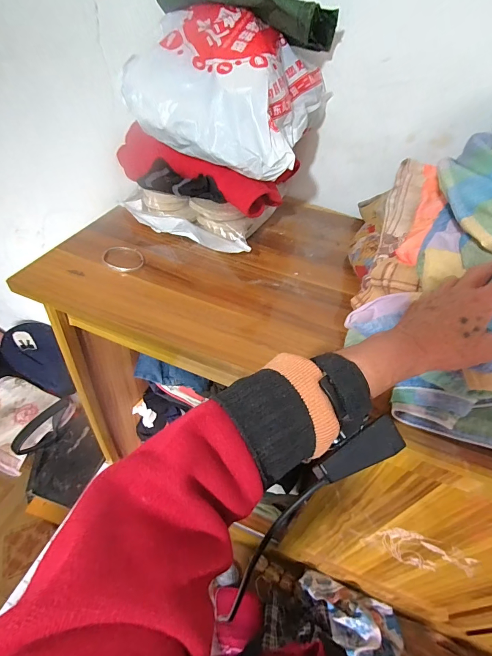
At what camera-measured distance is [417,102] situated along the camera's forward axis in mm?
654

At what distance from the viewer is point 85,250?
59.3cm

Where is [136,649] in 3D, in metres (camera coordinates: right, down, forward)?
(-0.045, 0.131, 0.137)

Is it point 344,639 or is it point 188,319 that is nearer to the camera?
point 188,319

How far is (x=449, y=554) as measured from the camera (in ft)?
2.369

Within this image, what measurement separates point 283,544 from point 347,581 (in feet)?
0.670

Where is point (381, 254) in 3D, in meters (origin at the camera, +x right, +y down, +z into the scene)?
(0.210, -0.115, 0.525)

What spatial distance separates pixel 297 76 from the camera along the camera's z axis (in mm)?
597

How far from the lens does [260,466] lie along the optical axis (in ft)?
0.712

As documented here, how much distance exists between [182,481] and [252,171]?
0.502m

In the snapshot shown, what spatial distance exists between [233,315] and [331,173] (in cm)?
47.2

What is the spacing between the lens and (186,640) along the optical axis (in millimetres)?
149

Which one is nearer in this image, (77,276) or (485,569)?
(77,276)

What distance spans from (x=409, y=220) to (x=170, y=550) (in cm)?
54.8

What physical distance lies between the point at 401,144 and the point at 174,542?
2.616 feet

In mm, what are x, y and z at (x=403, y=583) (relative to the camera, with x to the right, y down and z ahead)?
(449, 728, 964)

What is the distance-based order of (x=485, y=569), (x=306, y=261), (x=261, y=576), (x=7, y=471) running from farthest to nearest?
(x=7, y=471) > (x=261, y=576) > (x=485, y=569) > (x=306, y=261)

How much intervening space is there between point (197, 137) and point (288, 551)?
1.119 m

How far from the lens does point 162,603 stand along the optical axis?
0.147 metres

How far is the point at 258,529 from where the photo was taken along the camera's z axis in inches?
42.59

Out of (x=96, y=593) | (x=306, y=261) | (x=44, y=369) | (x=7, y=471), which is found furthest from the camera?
(x=44, y=369)

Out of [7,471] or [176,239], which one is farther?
[7,471]

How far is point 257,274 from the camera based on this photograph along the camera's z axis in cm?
61.1
